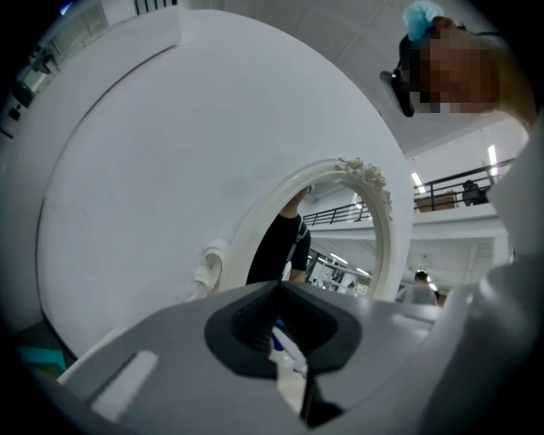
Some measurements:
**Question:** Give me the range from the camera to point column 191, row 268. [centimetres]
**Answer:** It's roughly 23.1 centimetres from the lens.

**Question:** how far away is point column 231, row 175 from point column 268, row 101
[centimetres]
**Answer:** Best guess: 26.6 centimetres.

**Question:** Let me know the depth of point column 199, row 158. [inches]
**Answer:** That's 9.5 inches.

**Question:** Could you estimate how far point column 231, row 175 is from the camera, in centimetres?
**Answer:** It's 25.8 centimetres away.

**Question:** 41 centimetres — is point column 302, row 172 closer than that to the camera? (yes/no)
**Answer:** yes

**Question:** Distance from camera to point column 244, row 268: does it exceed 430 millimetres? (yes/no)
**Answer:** no

